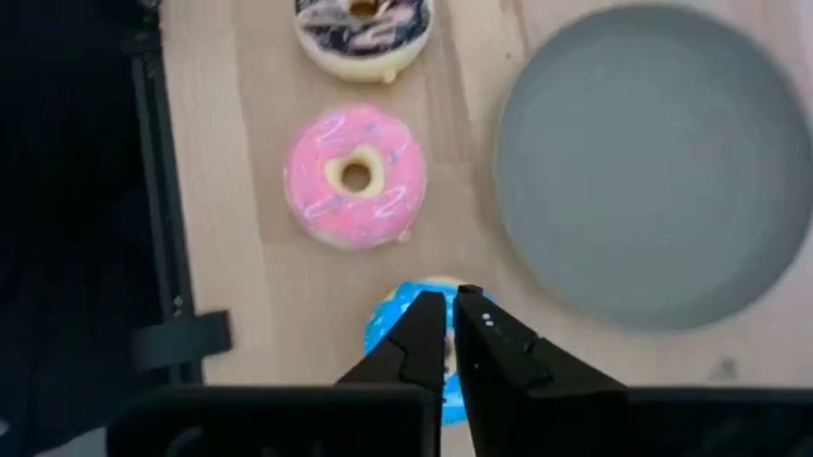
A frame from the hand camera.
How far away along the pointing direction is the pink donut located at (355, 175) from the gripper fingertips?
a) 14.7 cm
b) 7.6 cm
a
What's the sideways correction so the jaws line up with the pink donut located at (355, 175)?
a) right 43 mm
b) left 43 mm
b
